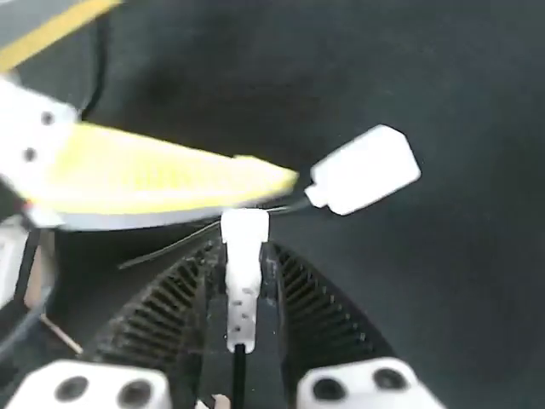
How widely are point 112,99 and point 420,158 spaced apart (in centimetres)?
17.6

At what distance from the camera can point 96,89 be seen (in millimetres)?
210

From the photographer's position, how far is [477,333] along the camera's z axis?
26.5 centimetres

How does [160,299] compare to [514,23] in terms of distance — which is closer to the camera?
[160,299]

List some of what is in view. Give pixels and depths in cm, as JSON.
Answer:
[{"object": "slim white plug", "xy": [244, 282], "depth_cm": 12.6}]

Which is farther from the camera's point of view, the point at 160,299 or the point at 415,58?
the point at 415,58

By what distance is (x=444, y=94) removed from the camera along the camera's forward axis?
0.699 feet

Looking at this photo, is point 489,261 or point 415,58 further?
point 489,261

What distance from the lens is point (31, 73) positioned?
0.681 ft

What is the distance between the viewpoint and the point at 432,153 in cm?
22.4

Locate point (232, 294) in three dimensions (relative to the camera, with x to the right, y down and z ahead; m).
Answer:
(-0.011, 0.031, 0.126)

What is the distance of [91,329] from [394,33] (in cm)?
26.2

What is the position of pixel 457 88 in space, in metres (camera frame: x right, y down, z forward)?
(0.104, -0.061, 0.212)

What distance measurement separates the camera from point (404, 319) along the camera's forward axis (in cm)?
26.1

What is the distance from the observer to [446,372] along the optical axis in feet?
0.904

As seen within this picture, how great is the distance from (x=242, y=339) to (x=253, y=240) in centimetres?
3.4

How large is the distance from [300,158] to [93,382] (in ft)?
0.557

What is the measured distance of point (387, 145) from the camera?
20.4 centimetres
